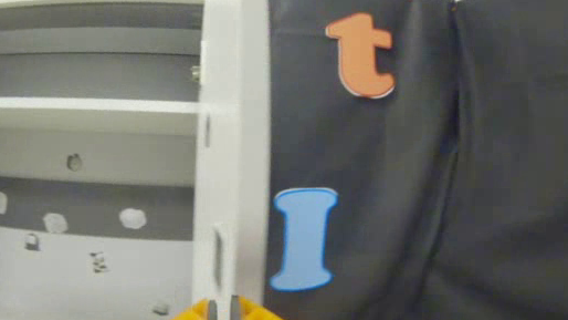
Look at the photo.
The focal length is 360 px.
The surface at column 509, row 131: more than 700 mm from the lens or not? Write 1 for yes and 0 for no.
1
The surface at column 443, row 158: more than 2400 mm from the lens or not? Write 1 for yes and 0 for no.
0
The surface at column 337, row 296: more than 1700 mm from the lens or not? Write 1 for yes and 0 for no.
0
The surface at column 280, row 194: more than 600 mm from the lens or not? Write 1 for yes and 0 for no.
1
The surface at column 421, row 176: more than 450 mm from the lens or not? Write 1 for yes and 0 for no.
1
The surface at column 262, row 213: more than 380 mm from the lens or not? Write 1 for yes and 0 for no.
0
How far from the surface at column 397, row 27 is the surface at column 262, row 213?
Best guess: 1072 mm.
How far away does the surface at column 397, row 27 sit from the point where this was shot?
Around 1026 mm.
